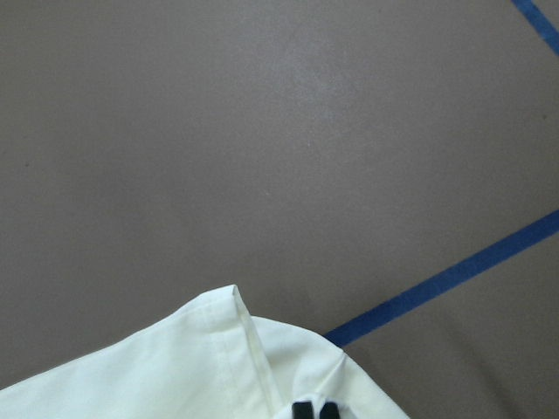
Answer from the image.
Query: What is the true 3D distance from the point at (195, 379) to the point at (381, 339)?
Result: 3.9 inches
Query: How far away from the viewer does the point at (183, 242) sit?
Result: 9.5 inches
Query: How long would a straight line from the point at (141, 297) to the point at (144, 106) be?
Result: 4.9 inches
